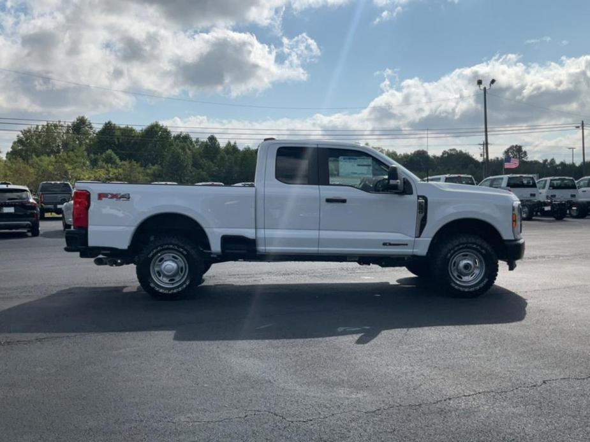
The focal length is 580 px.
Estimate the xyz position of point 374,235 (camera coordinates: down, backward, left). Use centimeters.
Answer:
(20, -813, -111)

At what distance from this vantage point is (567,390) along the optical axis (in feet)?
14.6

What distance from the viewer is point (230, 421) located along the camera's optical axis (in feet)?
12.8

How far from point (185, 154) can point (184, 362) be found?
67.0 m

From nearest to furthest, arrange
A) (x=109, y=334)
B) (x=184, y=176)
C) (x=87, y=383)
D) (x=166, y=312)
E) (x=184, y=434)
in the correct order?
(x=184, y=434) < (x=87, y=383) < (x=109, y=334) < (x=166, y=312) < (x=184, y=176)

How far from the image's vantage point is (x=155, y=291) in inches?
314

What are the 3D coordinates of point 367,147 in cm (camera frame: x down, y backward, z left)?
(-106, -830, -104)

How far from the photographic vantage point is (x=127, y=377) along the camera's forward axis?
480 centimetres

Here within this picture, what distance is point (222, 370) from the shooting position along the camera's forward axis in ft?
16.4

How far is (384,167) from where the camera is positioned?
8250mm

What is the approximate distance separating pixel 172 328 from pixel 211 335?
553 millimetres

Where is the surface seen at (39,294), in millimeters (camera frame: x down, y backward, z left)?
(1094, -8578, 3797)

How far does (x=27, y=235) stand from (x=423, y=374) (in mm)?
17604

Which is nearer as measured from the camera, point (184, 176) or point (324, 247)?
point (324, 247)

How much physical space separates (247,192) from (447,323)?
125 inches

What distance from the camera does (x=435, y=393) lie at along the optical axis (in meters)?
4.41

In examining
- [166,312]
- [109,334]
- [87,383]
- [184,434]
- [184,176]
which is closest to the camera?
[184,434]

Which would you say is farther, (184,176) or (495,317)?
(184,176)

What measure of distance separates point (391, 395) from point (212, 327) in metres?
2.75

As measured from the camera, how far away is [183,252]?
7984 millimetres

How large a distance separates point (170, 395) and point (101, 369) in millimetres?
978

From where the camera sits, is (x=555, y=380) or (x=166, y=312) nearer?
(x=555, y=380)

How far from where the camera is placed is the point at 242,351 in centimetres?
559
